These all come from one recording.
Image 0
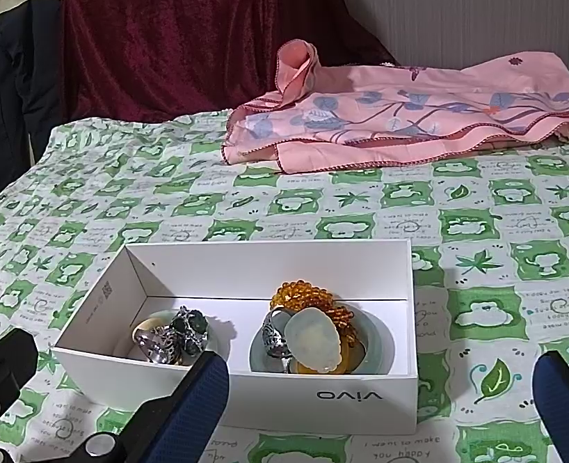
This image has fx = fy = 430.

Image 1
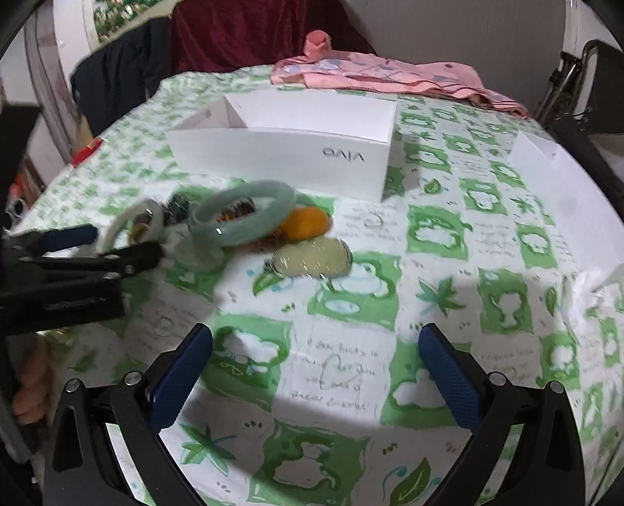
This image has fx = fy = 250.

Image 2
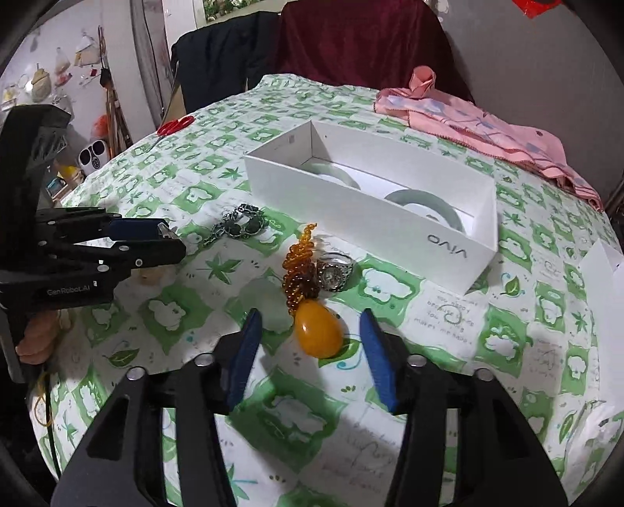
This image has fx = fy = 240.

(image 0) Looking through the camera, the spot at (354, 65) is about seventy centimetres away.
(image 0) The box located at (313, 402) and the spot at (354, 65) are sixty-five centimetres apart.
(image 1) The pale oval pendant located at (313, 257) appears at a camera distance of fourteen centimetres.
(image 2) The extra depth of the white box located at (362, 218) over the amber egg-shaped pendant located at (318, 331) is three centimetres.
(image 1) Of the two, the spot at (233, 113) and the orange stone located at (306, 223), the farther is the spot at (233, 113).
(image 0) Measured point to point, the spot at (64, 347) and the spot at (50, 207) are thirty-three centimetres apart.
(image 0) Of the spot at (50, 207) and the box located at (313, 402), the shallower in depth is the box located at (313, 402).
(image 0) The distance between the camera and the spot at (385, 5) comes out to sixty-seven centimetres.
